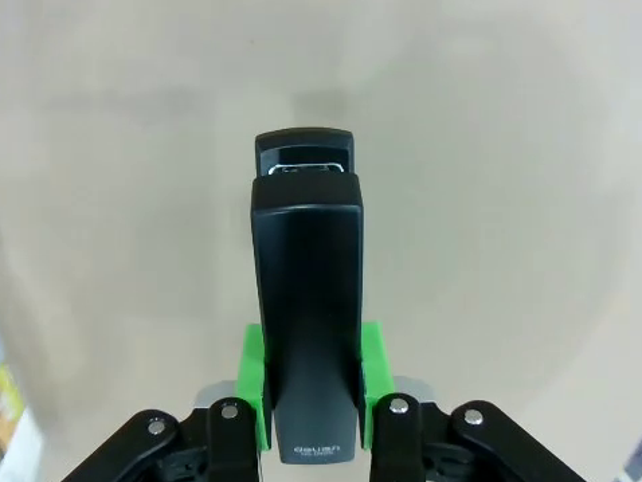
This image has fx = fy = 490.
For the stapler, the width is 0.025 m.
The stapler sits 0.116 m from the camera.
